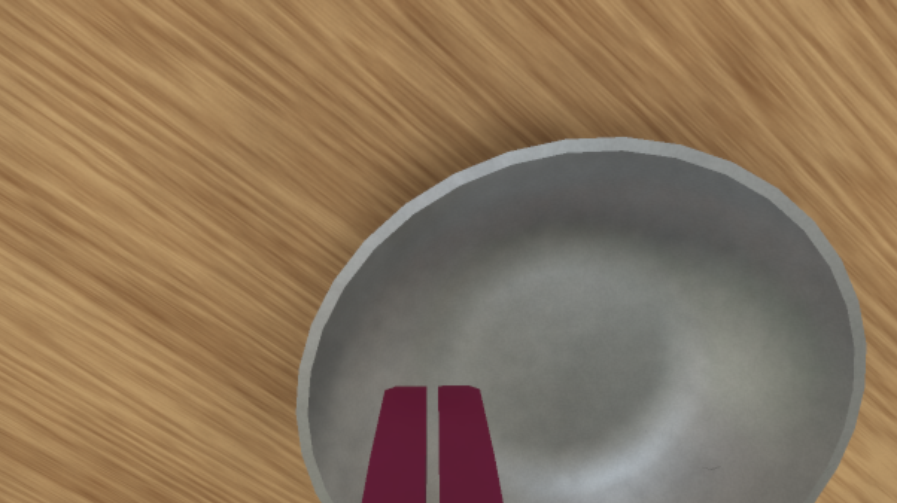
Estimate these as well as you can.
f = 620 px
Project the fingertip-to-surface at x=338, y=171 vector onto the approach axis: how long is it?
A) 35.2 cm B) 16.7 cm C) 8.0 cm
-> C
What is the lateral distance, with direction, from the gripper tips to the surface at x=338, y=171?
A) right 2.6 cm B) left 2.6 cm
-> B
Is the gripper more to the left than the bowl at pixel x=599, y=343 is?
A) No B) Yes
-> B
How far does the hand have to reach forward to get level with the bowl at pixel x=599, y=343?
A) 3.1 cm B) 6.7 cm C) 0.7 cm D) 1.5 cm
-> B
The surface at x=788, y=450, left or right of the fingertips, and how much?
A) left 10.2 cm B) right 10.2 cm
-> B
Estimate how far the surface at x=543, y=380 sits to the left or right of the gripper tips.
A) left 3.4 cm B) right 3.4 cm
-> B
